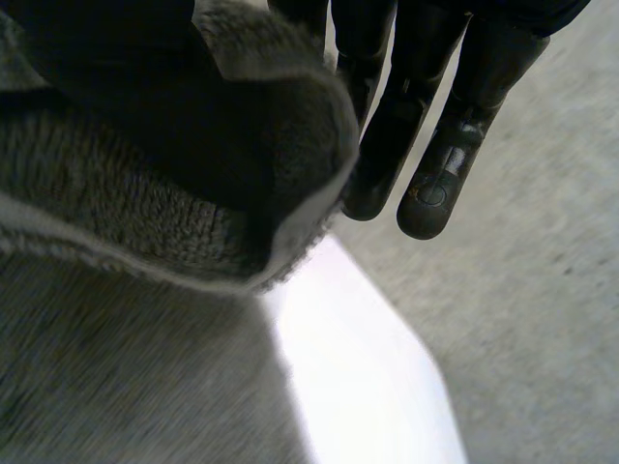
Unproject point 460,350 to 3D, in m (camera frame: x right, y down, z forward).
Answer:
(0.219, 0.172, 0.537)

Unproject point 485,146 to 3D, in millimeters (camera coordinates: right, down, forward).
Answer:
(221, -102, 467)

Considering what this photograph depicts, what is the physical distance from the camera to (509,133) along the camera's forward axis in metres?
0.46

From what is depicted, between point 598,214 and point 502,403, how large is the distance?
0.963ft

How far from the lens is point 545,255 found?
1.597 ft

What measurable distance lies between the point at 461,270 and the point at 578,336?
0.18 m

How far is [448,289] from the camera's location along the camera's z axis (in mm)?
518

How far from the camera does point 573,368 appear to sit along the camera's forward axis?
0.52 metres

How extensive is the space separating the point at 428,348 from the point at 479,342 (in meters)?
0.07

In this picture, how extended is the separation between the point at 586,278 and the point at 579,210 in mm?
92

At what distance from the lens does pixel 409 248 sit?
1.685ft

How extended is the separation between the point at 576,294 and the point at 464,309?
0.462 feet

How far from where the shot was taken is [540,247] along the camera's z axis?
0.49 meters

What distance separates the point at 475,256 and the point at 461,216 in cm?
5.9

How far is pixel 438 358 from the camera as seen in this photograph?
1.789 ft

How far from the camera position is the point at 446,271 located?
0.51m

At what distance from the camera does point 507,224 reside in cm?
48.5

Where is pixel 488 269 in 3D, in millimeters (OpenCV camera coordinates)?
(242, 54, 503)
